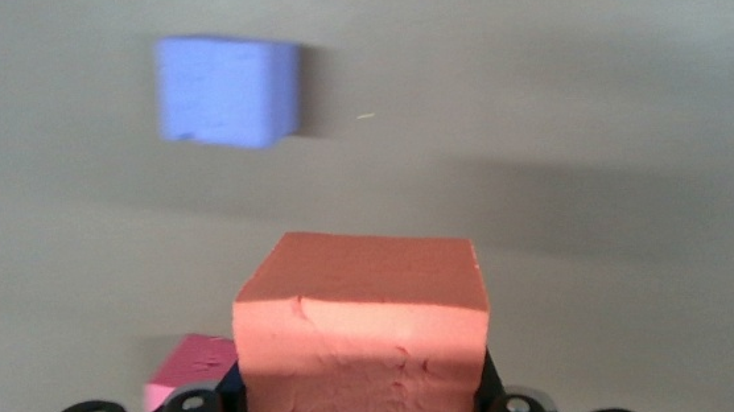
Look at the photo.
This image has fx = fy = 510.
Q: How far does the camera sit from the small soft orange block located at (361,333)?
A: The depth is 119 mm.
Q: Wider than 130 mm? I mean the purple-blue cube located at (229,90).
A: No
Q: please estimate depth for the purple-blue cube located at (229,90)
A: Close to 285 mm.
